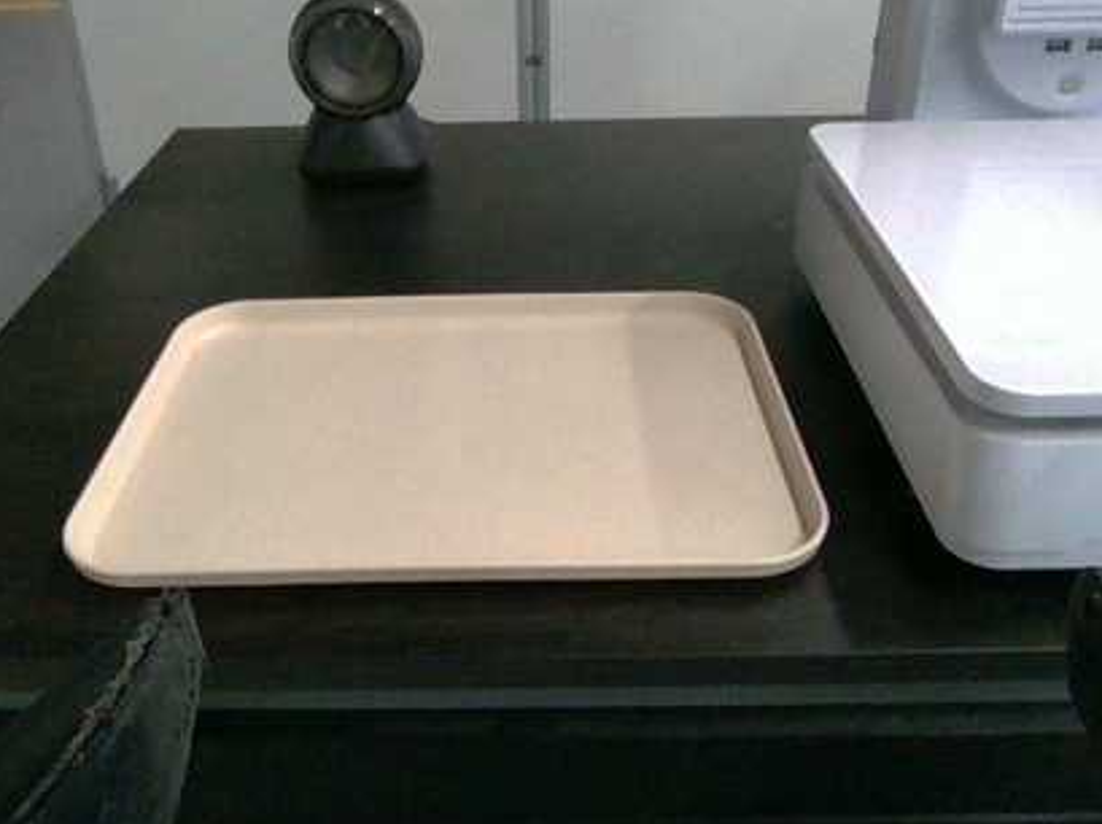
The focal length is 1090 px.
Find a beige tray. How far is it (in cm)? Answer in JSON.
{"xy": [459, 434], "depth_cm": 50.3}
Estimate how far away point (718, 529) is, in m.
0.44
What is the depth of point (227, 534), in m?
0.44
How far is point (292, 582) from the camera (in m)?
0.41
